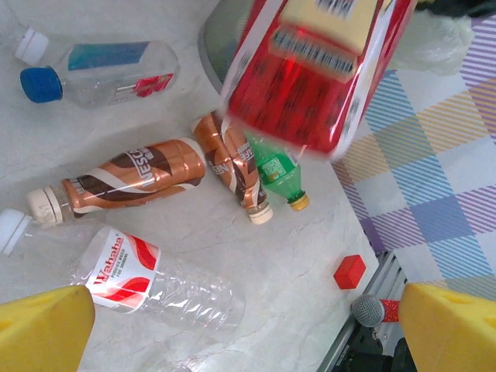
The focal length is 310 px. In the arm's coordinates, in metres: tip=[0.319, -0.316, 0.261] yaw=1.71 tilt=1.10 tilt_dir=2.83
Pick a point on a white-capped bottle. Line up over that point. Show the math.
White-capped bottle: pixel (129, 277)
Spot straight below the gripper: (60, 327)
Error right in the image ≈ 0.028 m
Error up in the image ≈ 0.036 m
Image right, in the arm's axes = (cos(yaw), sin(yaw)) = (cos(1.71), sin(1.71)) = (-0.139, 0.990)
Image up, in the arm's axes = (-sin(yaw), cos(yaw)) = (-0.990, -0.139)
Move = error right · image right + error up · image up = 0.028 · (-0.139, 0.990) + 0.036 · (-0.990, -0.139) = (-0.040, 0.023) m
New position = tip + move = (0.319, -0.316) + (-0.040, 0.023) = (0.279, -0.293) m
Distance to move = √((-0.040)² + 0.023²) = 0.046 m
Lined up already (within 0.02 m)? 0.046 ≥ 0.02, so no
